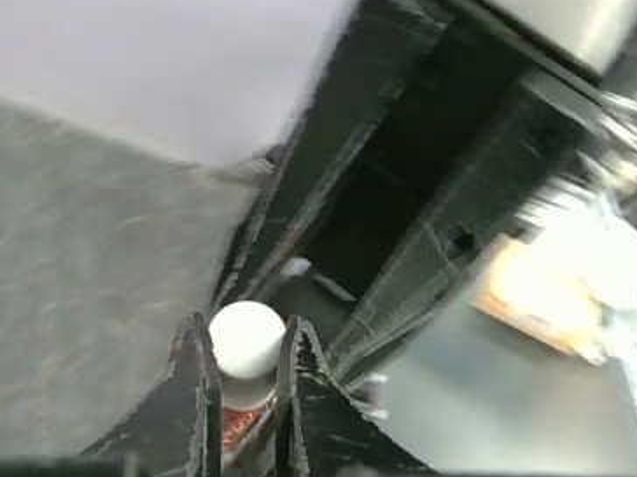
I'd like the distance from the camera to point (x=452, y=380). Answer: 29.0 inches.
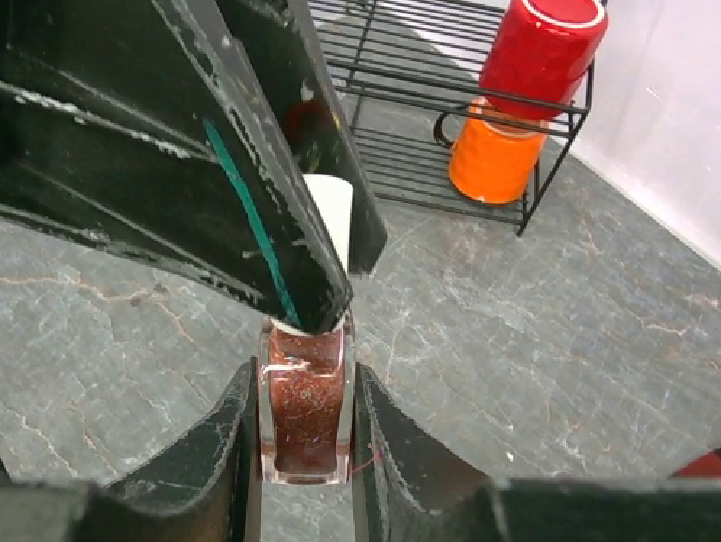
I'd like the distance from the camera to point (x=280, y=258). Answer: 4.1 inches.
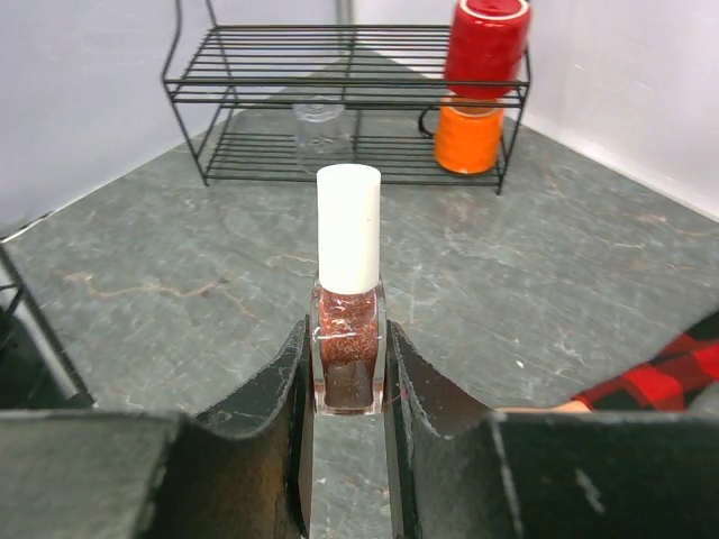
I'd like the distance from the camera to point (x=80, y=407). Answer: 17.9 inches.
